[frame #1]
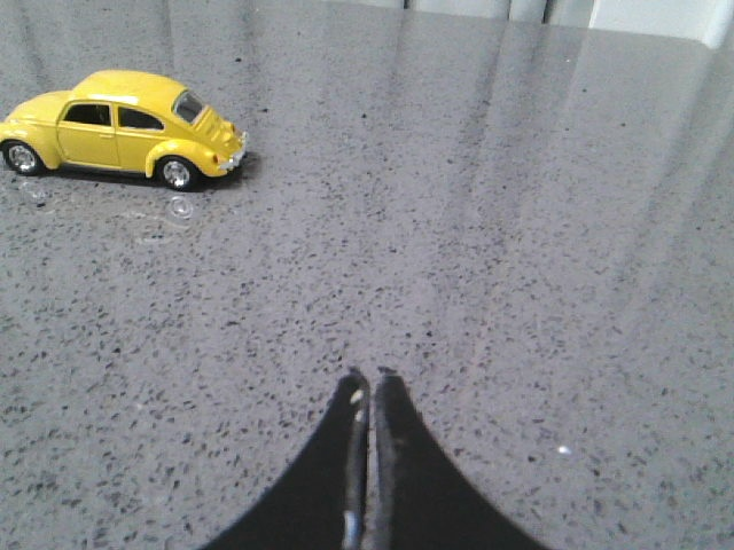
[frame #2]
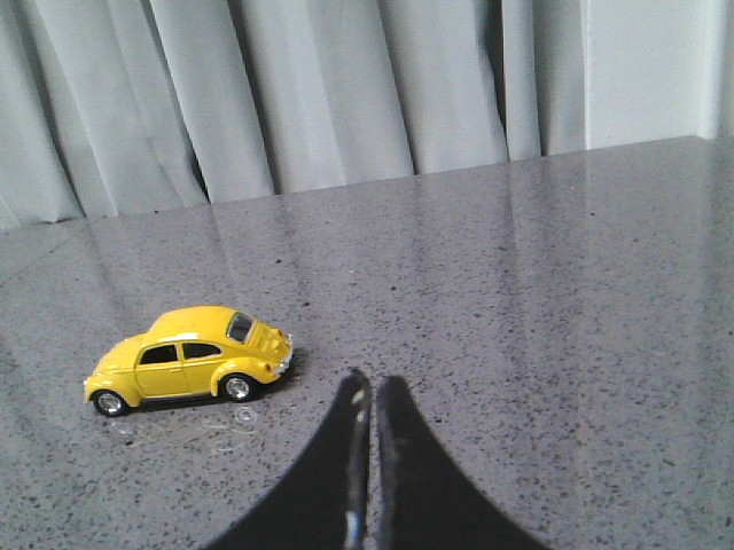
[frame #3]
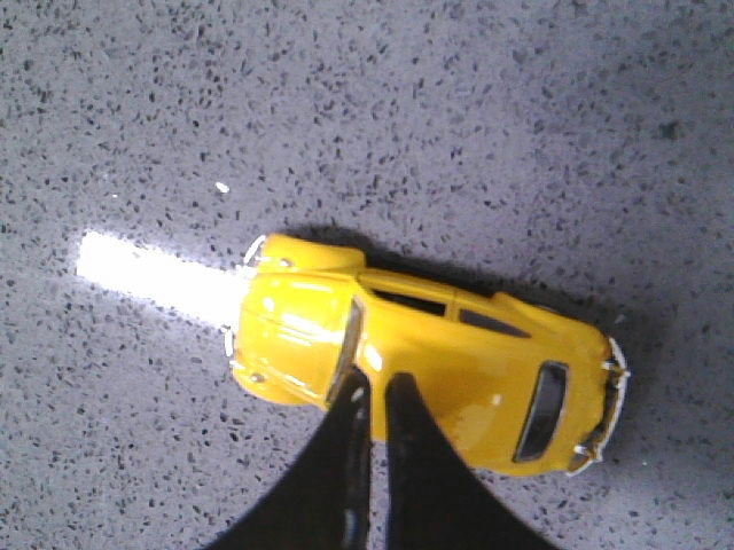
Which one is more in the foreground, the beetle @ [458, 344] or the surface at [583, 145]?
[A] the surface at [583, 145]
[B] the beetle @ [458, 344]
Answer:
[B] the beetle @ [458, 344]
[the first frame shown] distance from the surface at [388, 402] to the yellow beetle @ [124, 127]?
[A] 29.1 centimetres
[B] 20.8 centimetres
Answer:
[B] 20.8 centimetres
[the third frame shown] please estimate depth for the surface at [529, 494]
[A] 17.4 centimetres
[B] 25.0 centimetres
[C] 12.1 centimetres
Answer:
[A] 17.4 centimetres
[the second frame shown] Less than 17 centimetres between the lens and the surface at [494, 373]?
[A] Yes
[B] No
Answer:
[B] No
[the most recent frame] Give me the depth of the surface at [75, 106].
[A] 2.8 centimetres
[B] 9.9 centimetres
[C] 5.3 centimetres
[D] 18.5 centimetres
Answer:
[D] 18.5 centimetres
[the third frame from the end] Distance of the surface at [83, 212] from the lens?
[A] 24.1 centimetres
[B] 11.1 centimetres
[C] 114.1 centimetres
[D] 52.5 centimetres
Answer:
[A] 24.1 centimetres
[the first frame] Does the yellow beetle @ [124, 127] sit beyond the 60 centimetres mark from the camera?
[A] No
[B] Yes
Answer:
[A] No
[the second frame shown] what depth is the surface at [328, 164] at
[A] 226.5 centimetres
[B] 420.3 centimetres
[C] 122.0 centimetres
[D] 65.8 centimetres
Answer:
[D] 65.8 centimetres
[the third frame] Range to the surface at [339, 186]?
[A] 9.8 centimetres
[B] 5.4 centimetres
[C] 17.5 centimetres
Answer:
[C] 17.5 centimetres
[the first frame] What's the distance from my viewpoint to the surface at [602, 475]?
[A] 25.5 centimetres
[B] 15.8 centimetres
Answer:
[B] 15.8 centimetres
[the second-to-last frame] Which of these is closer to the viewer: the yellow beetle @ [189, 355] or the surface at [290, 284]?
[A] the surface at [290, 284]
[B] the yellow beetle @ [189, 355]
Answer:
[B] the yellow beetle @ [189, 355]
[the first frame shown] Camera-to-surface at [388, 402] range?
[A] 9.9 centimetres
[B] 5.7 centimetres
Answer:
[A] 9.9 centimetres
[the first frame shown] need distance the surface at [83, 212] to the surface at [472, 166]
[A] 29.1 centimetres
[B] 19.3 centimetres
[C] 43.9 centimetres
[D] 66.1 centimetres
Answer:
[B] 19.3 centimetres
